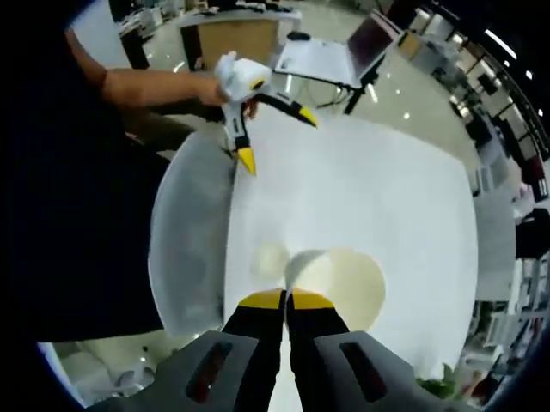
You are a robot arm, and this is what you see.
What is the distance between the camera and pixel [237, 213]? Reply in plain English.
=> Somewhere near 44.7 cm.
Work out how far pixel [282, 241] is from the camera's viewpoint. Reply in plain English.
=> I'd say 44.3 cm.
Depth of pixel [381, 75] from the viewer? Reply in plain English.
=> Approximately 206.4 cm.
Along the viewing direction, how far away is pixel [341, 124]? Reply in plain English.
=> I'd say 56.3 cm.
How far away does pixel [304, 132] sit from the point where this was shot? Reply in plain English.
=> 53.3 cm, roughly.
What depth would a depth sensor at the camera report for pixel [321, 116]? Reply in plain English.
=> The depth is 56.2 cm.
